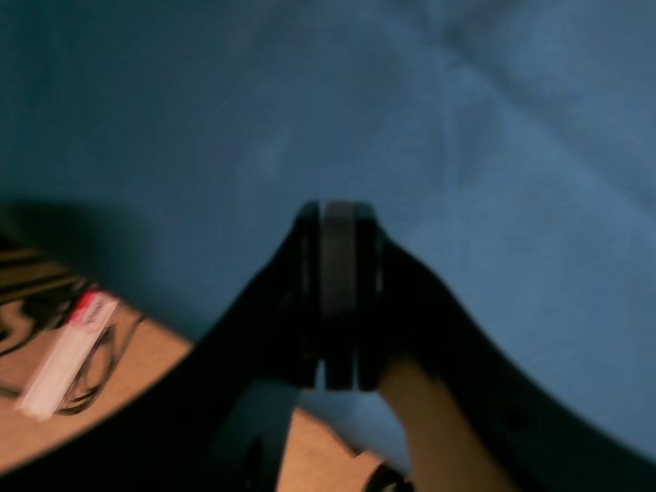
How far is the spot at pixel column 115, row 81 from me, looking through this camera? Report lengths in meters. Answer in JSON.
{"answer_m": 0.187}
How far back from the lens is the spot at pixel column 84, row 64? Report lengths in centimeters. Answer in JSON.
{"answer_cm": 18.7}
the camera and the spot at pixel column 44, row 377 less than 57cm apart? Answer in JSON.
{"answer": false}
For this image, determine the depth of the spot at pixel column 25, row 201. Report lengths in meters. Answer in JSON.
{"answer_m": 0.188}
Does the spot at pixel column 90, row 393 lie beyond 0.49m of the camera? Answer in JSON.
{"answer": true}
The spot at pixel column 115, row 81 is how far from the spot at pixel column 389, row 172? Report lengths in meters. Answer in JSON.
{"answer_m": 0.122}
